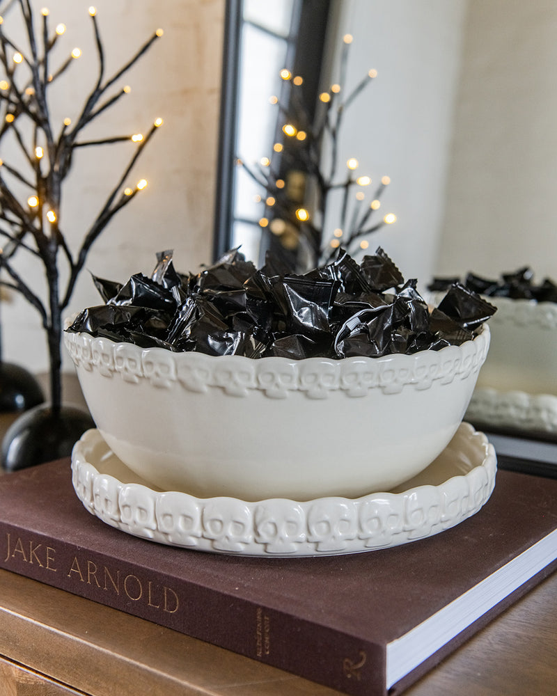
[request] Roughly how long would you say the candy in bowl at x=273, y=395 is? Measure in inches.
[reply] about 9.3 inches
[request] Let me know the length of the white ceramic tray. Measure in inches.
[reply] about 9.7 inches
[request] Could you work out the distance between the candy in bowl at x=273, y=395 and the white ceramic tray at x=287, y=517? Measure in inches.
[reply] about 2.9 inches
